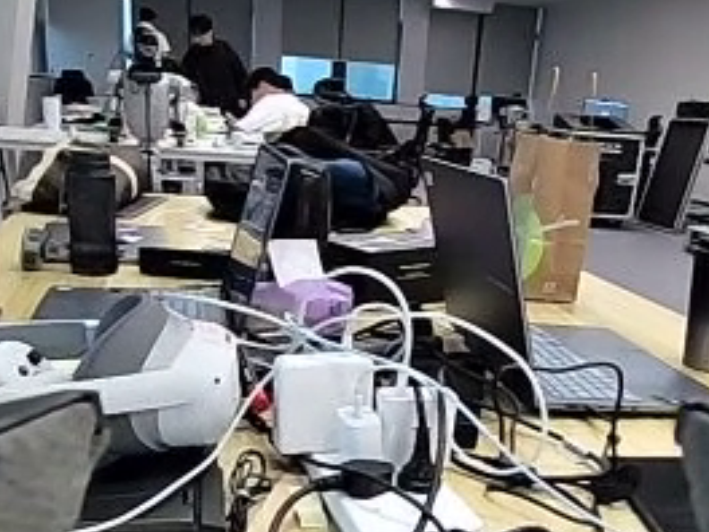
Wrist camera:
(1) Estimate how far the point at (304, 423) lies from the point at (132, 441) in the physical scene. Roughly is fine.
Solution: I'd say 13cm.
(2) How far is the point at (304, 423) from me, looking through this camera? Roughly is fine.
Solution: Roughly 63cm from the viewpoint.
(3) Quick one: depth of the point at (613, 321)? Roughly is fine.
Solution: Looks like 132cm.
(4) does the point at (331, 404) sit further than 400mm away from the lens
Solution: Yes
